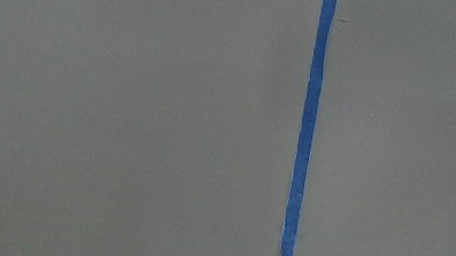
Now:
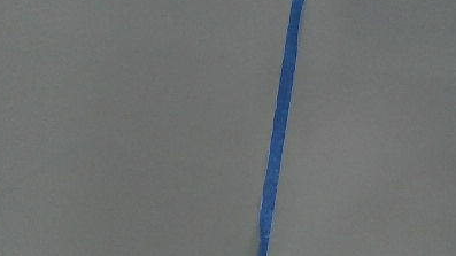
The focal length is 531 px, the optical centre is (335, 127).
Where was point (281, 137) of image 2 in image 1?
[305, 160]
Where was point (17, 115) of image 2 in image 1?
[37, 131]
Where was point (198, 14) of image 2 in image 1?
[222, 33]
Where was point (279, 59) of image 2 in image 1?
[305, 81]
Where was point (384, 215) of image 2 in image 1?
[409, 243]
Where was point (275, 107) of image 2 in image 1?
[299, 130]
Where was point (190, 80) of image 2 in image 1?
[213, 101]
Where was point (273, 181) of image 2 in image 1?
[296, 206]
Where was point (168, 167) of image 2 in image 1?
[189, 187]
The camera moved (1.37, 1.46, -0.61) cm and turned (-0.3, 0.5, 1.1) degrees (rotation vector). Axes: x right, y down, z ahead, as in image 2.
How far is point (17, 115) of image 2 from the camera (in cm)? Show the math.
Match in image 1: (37, 131)
Lens distortion: small
Without the rotation = (37, 131) rotated by (0.3, -0.5, -1.1) degrees = (31, 134)
Parallax in y = 134 − 115 = 19 px
Pixels from centre = 134 − 127 = 7 px
Depth = (focal length × move down − pixels from centre × move ahead) ÷ parallax = (531 × 1.46 − 7 × (-0.61)) ÷ 19 = (775.26 − (-4.27)) ÷ 19 = 779.53 ÷ 19 = 41.0 cm
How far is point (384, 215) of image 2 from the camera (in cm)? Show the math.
Match in image 1: (409, 243)
Lens distortion: small
Without the rotation = (409, 243) rotated by (0.3, -0.5, -1.1) degrees = (406, 239)
Parallax in y = 239 − 215 = 24 px
Pixels from centre = 239 − 127 = 112 px
Depth = (focal length × move down − pixels from centre × move ahead) ÷ parallax = (531 × 1.46 − 112 × (-0.61)) ÷ 24 = (775.26 − (-68.32)) ÷ 24 = 843.58 ÷ 24 = 35.1 cm
